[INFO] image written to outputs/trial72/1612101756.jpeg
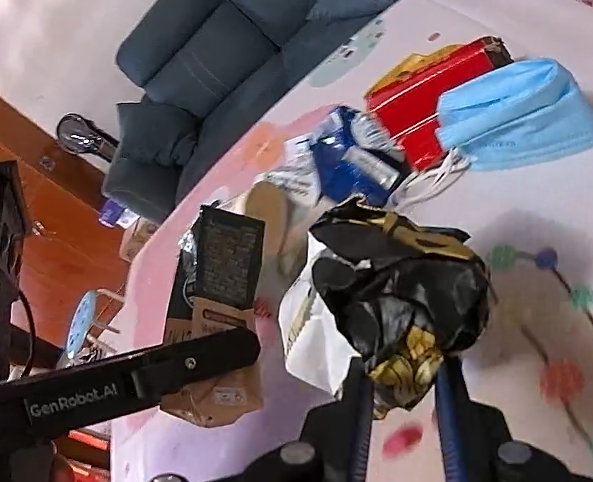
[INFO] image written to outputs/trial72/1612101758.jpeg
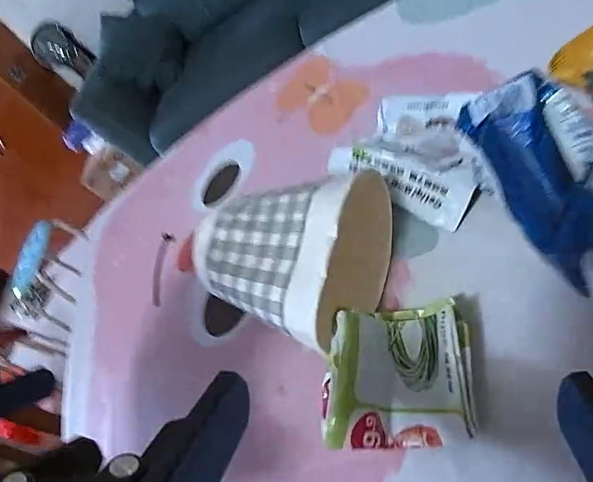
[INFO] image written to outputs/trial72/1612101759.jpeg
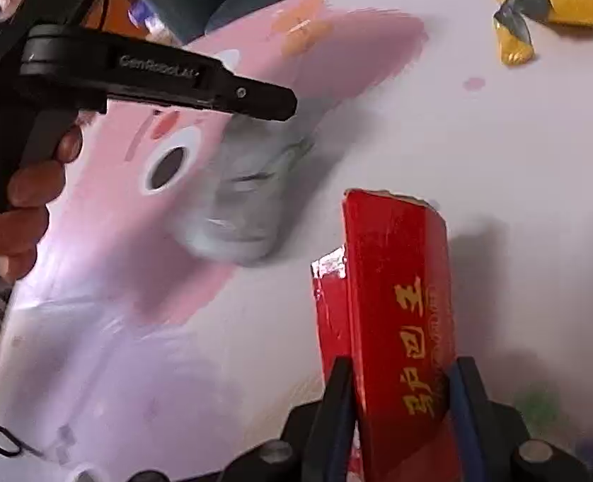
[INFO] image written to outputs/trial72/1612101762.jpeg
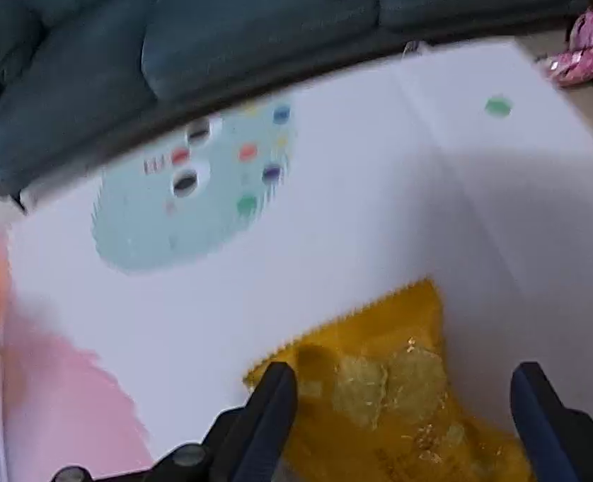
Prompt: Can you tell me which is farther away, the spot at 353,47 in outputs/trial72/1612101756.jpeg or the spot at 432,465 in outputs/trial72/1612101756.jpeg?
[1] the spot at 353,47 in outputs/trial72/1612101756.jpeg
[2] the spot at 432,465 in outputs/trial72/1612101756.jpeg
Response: 1

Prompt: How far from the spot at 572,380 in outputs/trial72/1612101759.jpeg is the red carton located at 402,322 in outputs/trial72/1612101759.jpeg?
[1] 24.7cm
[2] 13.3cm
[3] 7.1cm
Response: 3

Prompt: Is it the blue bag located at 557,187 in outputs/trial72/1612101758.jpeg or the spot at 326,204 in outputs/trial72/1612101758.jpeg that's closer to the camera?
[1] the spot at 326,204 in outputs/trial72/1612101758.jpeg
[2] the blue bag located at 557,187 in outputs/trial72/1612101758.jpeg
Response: 2

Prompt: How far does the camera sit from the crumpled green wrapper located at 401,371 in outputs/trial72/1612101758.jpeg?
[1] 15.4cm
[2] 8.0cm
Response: 1

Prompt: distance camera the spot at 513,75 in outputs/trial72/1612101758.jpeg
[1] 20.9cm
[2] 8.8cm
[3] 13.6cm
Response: 1

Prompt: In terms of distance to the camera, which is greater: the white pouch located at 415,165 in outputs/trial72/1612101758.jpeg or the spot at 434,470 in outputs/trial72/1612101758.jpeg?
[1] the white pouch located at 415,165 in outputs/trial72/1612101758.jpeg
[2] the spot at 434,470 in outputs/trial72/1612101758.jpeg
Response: 1

